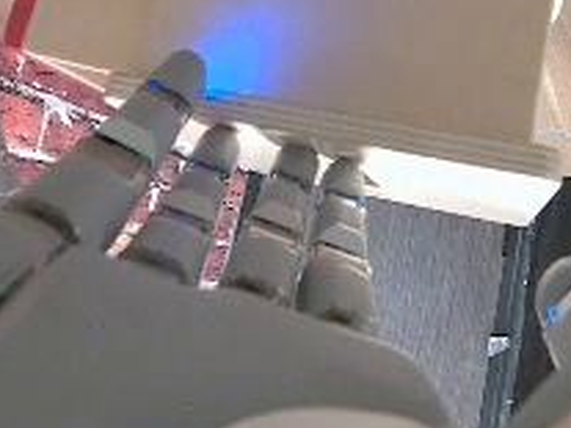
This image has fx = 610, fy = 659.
Q: Depth of the spot at pixel <522, 67> from the viewer? Roughly is fine. Use a full sentence.
A: In this image, the depth of the spot at pixel <522, 67> is roughly 16 cm.
Q: Quick one: depth of the spot at pixel <456, 34>? Roughly is fine. Use a full sentence.
A: The depth of the spot at pixel <456, 34> is 17 cm.
Q: What depth does the camera see the spot at pixel <514, 271> at? Roughly is fine. Use a full sentence.
A: Judging by eye, the spot at pixel <514, 271> is 201 cm from the camera.
Q: Identify whichever of the spot at pixel <238, 95> and the spot at pixel <533, 26> lies farther from the camera. Use a full sentence.
A: Of the spot at pixel <238, 95> and the spot at pixel <533, 26>, the more remote from the camera is the spot at pixel <238, 95>.
Q: What's the range from the camera to the spot at pixel <533, 244>? Roughly is fine. Use a full sentence.
A: The estimated depth of the spot at pixel <533, 244> from the camera is 199 cm.
Q: How far off is the spot at pixel <393, 128> from whoever took this picture? Roughly is fine. Use a full sentence.
A: The distance from the camera to the spot at pixel <393, 128> is 17 cm.
Q: Measure how far the spot at pixel <533, 26> and the spot at pixel <456, 34> are from each other. Roughly is fine. Use a full sentence.
A: The distance of the spot at pixel <533, 26> from the spot at pixel <456, 34> is about 2 cm.
